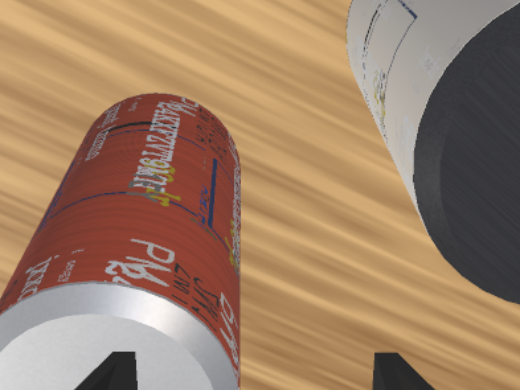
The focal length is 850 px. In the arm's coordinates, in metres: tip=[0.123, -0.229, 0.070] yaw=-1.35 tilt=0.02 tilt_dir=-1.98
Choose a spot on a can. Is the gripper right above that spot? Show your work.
Can: pixel (129, 288)
Going straight down, the gripper lands at: (247, 85)
Offset right in the picture ≈ -0.022 m
Offset up in the picture ≈ -0.002 m
Picture right, in the arm's axes = (cos(yaw), sin(yaw)) = (cos(-1.35), sin(-1.35)) = (0.219, -0.976)
Picture up, in the arm's axes = (-sin(yaw), cos(yaw)) = (0.976, 0.219)
Move = offset right × picture right + offset up × picture up = -0.022 × (0.219, -0.976) + (-0.002) × (0.976, 0.219) = (-0.007, 0.021) m
New position = tip + move = (0.123, -0.229) + (-0.007, 0.021) = (0.116, -0.208) m
Distance to move = √((-0.007)² + 0.021²) = 0.022 m
Lined up (within 0.02 m)? 0.022 ≥ 0.02, so no
